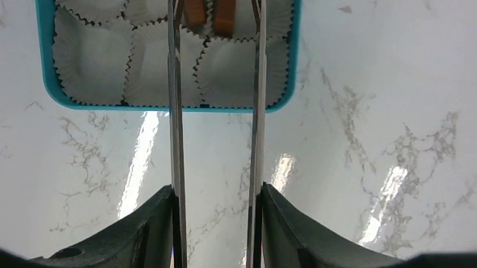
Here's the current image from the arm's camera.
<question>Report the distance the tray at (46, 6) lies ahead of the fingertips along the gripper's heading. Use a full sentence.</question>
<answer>Projected onto the approach axis, the distance from the fingertips to the tray at (46, 6) comes to 144 mm.</answer>
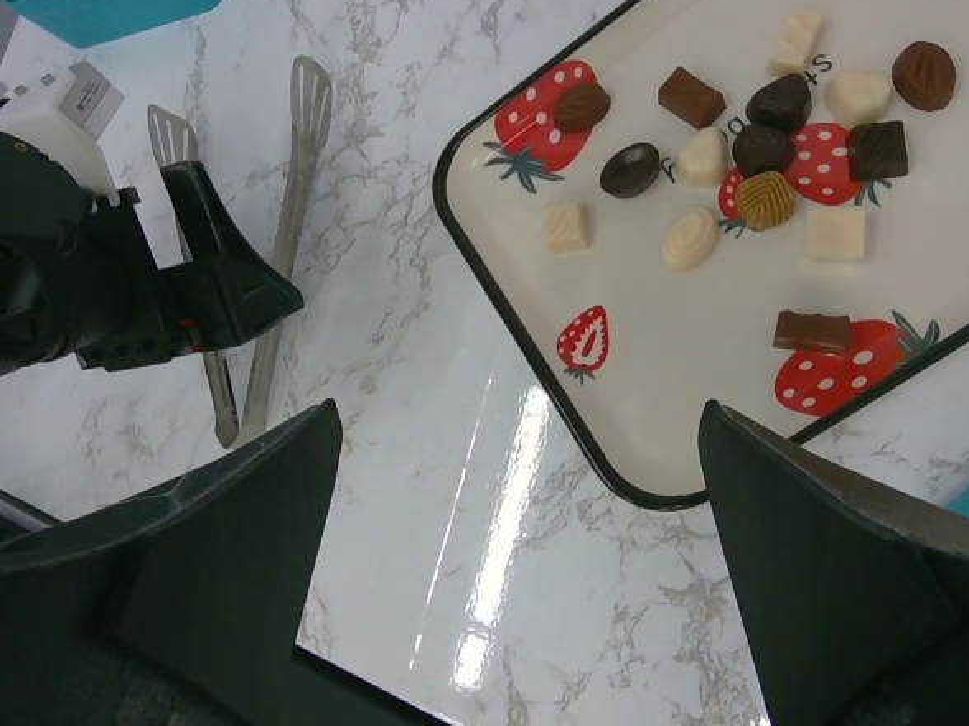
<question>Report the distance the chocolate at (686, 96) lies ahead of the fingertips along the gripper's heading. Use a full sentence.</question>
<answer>Projected onto the approach axis, the distance from the fingertips to the chocolate at (686, 96) comes to 257 mm.</answer>
